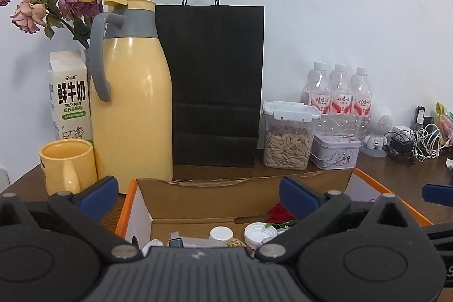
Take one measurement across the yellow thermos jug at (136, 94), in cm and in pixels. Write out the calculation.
Real size ≈ 13.1 cm
Edges: (90, 96), (171, 93)
Size in the image = √((171 - 90)² + (96 - 93)²) = 81 px
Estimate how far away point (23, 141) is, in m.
0.673
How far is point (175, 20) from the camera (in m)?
0.484
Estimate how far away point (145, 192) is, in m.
0.310
